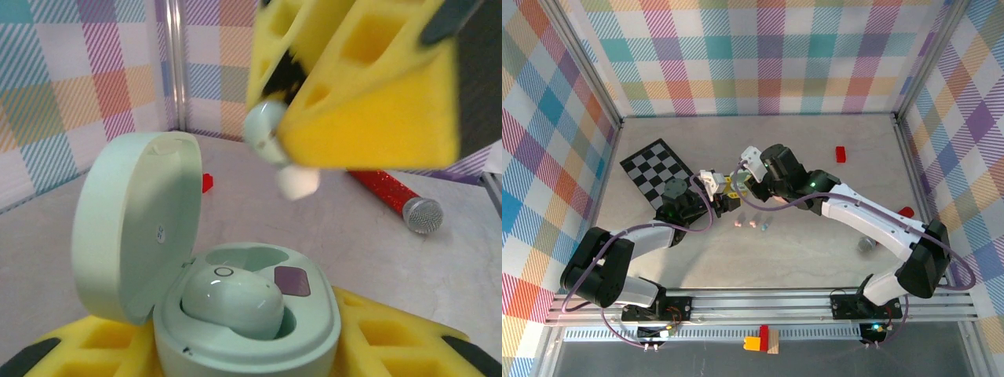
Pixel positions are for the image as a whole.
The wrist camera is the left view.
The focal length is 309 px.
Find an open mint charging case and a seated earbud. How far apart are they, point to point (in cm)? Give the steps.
Open mint charging case: at (314, 326), depth ≈ 5.8 cm
Seated earbud: at (231, 302), depth ≈ 5.8 cm
Gap in the image plane ≈ 1.6 cm
Depth gap = 5.8 − 5.8 = 0.0 cm
Total distance = √(gap in the image plane² + depth gap²) = √(1.6² + 0.0²) = 1.6 cm
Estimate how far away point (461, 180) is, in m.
0.659
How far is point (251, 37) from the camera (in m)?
0.713
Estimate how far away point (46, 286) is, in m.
0.343
